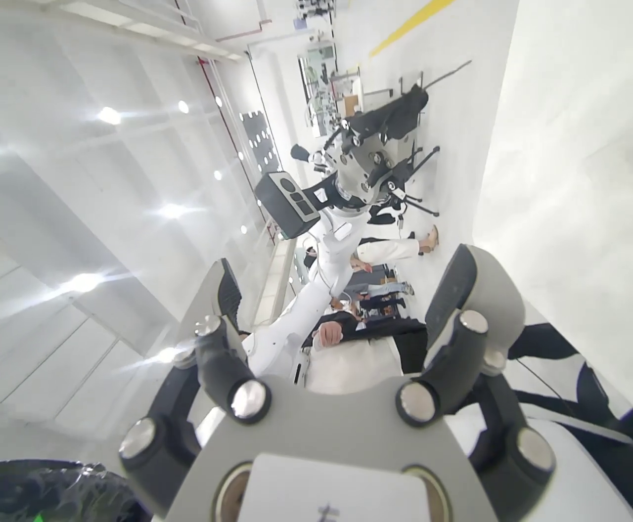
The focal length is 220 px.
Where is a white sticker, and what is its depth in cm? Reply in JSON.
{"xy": [287, 488], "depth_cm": 4.3}
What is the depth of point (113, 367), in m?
3.705
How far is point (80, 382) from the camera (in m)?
3.296
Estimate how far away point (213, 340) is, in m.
0.077
